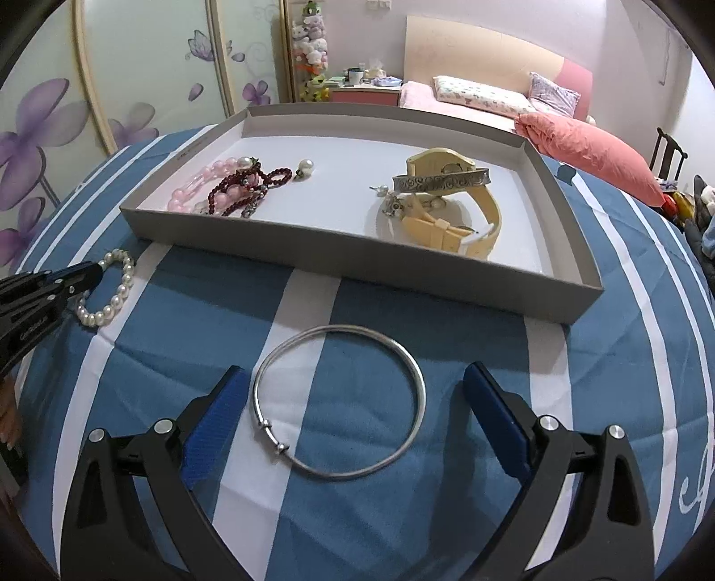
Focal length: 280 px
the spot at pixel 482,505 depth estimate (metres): 0.08
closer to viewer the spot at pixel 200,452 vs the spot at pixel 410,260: spot at pixel 200,452
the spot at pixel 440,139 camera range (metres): 0.24
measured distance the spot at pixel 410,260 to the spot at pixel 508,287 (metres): 0.05
